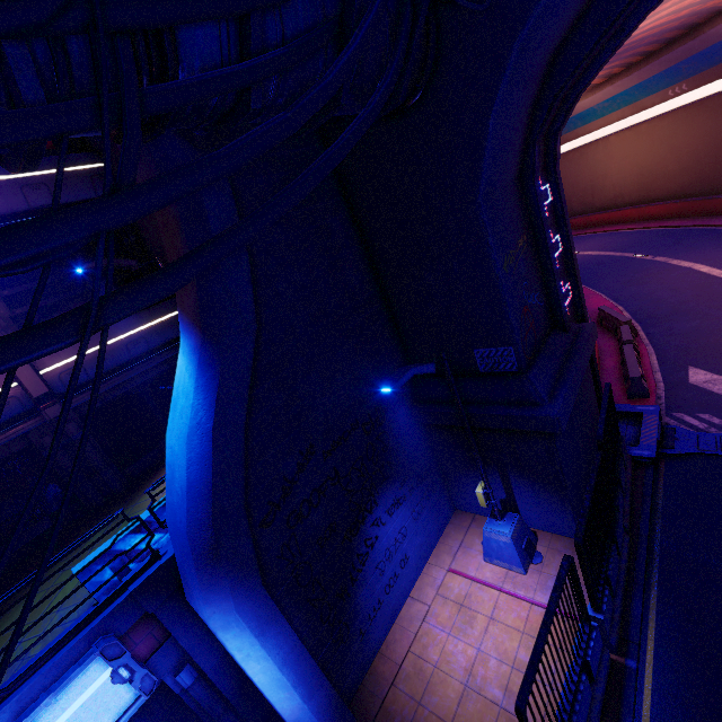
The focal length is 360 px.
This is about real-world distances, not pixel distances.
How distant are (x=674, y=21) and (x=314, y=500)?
2874cm

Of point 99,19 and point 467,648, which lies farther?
point 467,648

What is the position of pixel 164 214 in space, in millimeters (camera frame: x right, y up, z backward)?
(-3302, 2450, -6055)

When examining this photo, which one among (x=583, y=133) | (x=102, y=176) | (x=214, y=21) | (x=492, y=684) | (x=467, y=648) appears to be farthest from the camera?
(x=583, y=133)

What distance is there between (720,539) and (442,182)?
9704mm

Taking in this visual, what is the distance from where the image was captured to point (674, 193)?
2859 centimetres

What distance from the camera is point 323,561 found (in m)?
7.36

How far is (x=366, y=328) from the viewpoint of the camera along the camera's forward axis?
28.5 feet

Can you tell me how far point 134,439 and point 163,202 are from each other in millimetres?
12161

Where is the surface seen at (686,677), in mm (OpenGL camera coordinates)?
(5624, -5468, -6238)

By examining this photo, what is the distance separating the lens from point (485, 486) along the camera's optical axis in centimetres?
864

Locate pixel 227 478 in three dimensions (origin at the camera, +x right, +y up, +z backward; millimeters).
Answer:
(-2105, -1856, -5684)

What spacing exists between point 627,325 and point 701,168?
2091 centimetres

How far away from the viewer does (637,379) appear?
12.2 metres

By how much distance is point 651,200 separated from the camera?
100ft

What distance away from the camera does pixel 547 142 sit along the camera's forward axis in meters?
9.48

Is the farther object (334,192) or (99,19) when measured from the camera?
(334,192)

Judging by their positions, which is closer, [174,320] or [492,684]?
[492,684]

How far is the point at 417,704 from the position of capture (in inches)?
283

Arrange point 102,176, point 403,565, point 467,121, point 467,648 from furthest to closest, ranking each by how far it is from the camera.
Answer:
point 102,176, point 403,565, point 467,648, point 467,121

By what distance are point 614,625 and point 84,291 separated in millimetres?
15884

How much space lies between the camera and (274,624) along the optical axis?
20.1 ft

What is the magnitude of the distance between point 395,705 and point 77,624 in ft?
20.2
